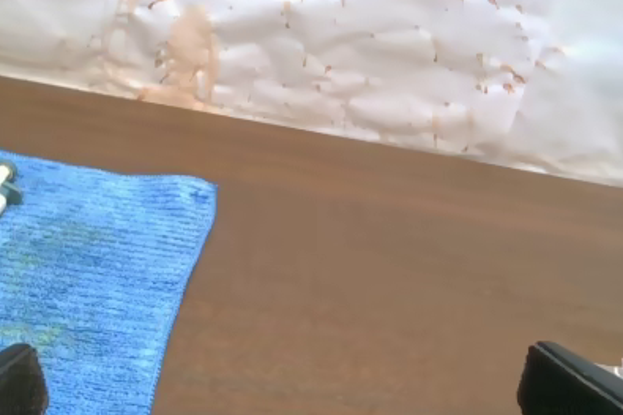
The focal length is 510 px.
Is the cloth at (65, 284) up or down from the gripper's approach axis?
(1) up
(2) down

(2) down

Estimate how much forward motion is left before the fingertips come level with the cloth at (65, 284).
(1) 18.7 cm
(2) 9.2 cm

(1) 18.7 cm

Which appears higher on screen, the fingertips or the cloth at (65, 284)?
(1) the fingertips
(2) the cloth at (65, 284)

(2) the cloth at (65, 284)

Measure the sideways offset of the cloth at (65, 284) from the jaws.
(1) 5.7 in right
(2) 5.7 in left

(2) 5.7 in left

